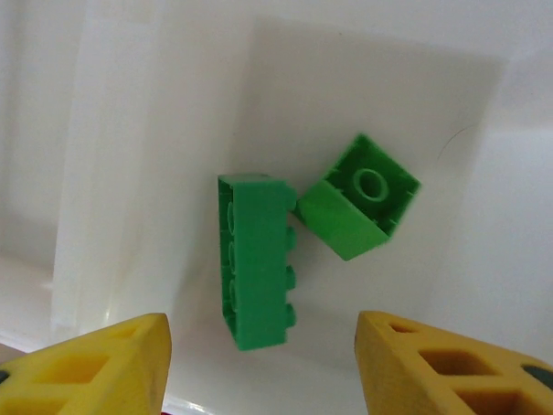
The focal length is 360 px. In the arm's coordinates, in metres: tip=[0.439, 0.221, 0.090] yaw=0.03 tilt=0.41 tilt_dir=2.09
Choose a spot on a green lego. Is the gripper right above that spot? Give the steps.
Green lego: at (355, 208)
Spot straight below the gripper: (281, 284)
Error right in the image ≈ 0.025 m
Error up in the image ≈ 0.027 m
Image right, in the arm's axes = (cos(yaw), sin(yaw)) = (cos(0.03), sin(0.03)) = (1.000, 0.030)
Image up, in the arm's axes = (-sin(yaw), cos(yaw)) = (-0.030, 1.000)
Move = error right · image right + error up · image up = 0.025 · (1.000, 0.030) + 0.027 · (-0.030, 1.000) = (0.024, 0.028) m
New position = tip + move = (0.439, 0.221) + (0.024, 0.028) = (0.463, 0.249) m
Length of the move = √(0.024² + 0.028²) = 0.037 m
Lined up (within 0.02 m)? 0.037 ≥ 0.02, so no
